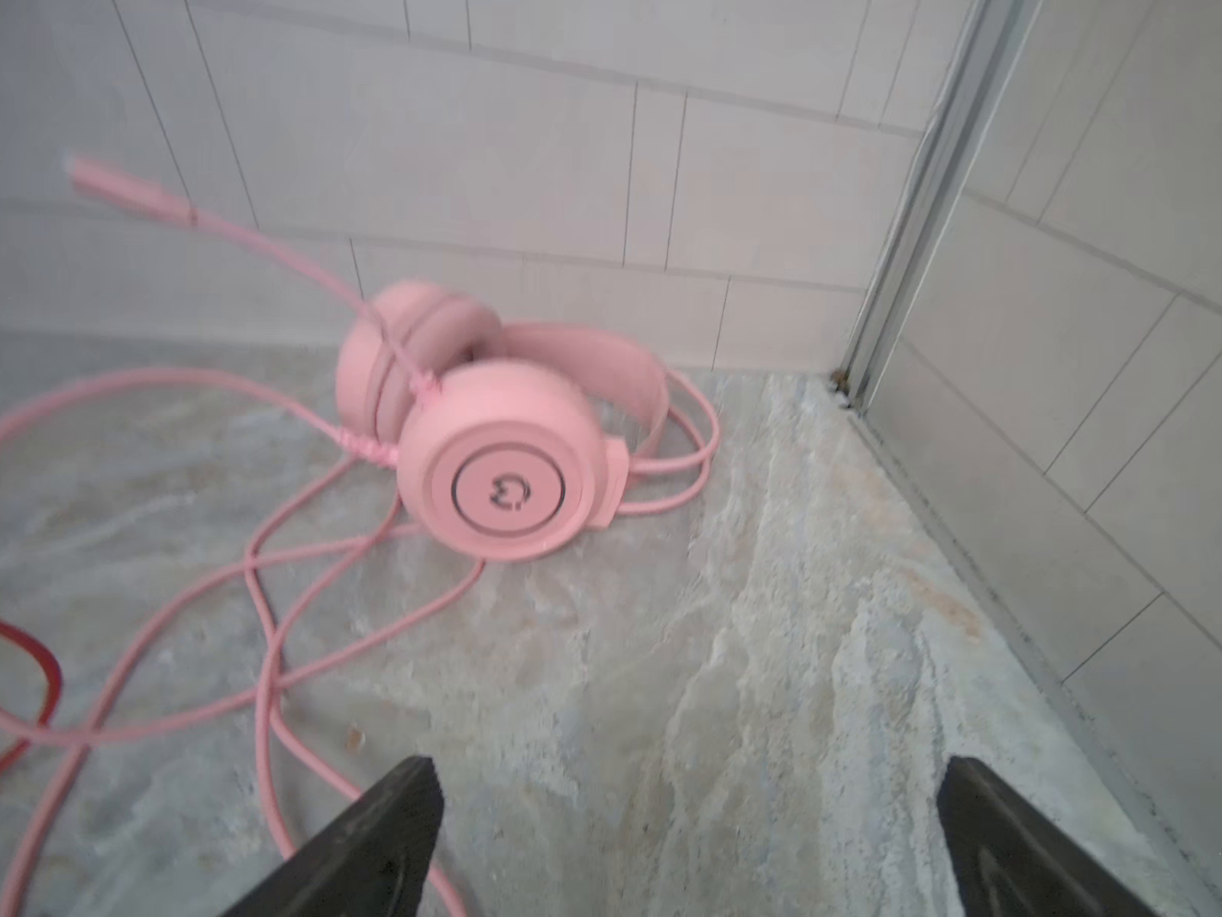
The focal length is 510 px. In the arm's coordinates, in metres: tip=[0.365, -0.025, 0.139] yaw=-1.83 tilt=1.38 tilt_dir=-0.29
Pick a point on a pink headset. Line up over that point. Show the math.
Pink headset: at (459, 393)
Spot straight below the gripper: below the image
Error right in the image ≈ -0.095 m
Error up in the image ≈ 0.165 m
Image right, in the arm's axes = (cos(yaw), sin(yaw)) = (cos(-1.83), sin(-1.83)) = (-0.256, -0.967)
Image up, in the arm's axes = (-sin(yaw), cos(yaw)) = (0.967, -0.256)
Move = error right · image right + error up · image up = -0.095 · (-0.256, -0.967) + 0.165 · (0.967, -0.256) = (0.184, 0.050) m
Goal = tip + move = (0.365, -0.025) + (0.184, 0.050) = (0.549, 0.025) m
Distance to move = √(0.184² + 0.050²) = 0.191 m
Lined up to begin with (within 0.02 m)? 0.191 ≥ 0.02, so no
